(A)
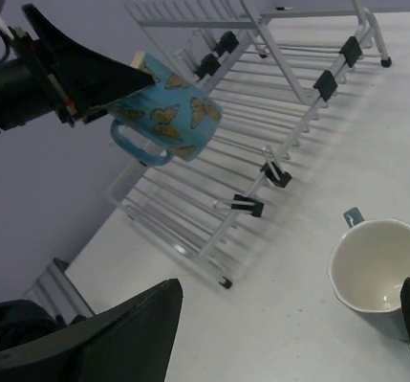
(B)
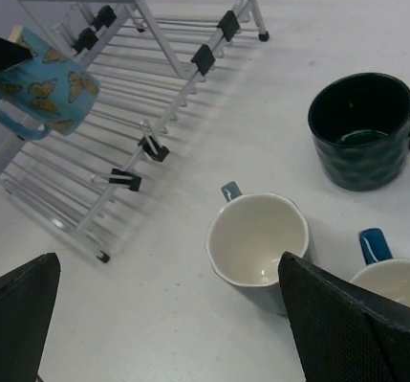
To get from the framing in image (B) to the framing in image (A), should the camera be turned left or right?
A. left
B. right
A
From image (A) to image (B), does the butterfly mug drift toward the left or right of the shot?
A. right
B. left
B
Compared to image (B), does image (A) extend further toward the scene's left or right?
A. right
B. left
B
